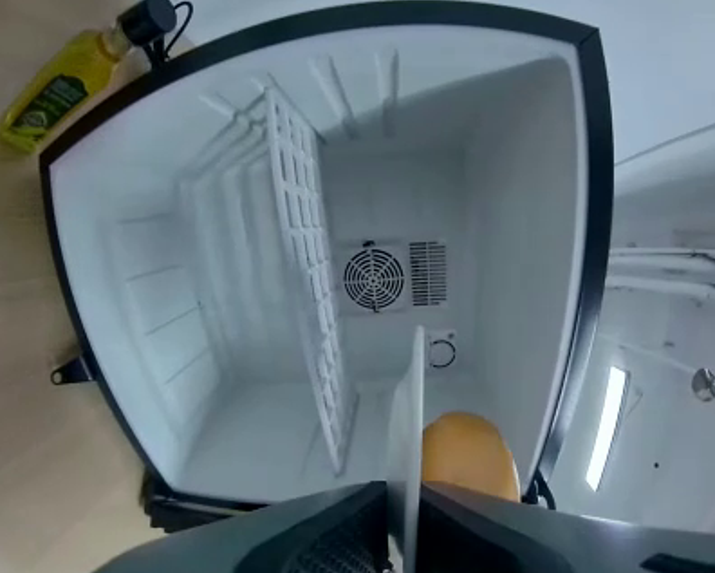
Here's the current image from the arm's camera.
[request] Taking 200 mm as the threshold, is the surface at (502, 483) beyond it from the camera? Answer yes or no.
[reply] no
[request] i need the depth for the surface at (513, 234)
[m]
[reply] 0.224 m
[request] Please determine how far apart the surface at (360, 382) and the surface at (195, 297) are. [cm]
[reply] 26.4 cm
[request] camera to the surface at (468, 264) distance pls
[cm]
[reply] 34.6 cm
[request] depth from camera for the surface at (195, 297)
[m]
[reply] 0.352 m
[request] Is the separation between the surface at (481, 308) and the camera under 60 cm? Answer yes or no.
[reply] yes
